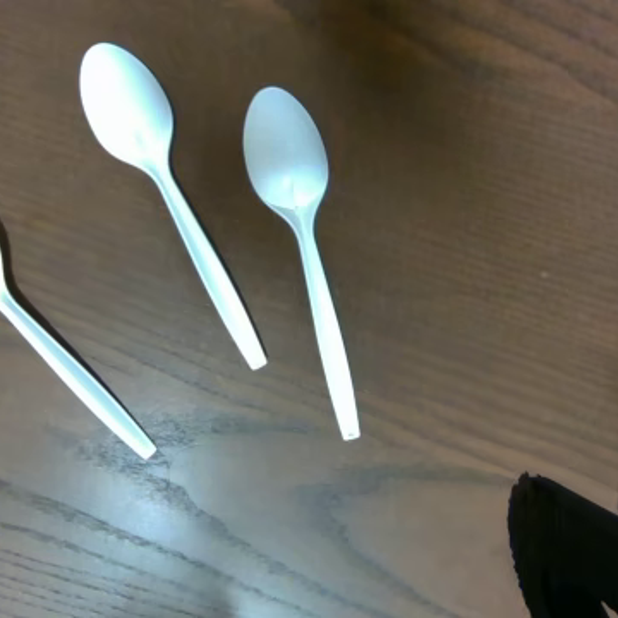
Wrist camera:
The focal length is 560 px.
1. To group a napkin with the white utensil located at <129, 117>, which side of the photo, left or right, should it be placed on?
Left
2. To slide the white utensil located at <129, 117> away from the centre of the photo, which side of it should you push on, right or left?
Right
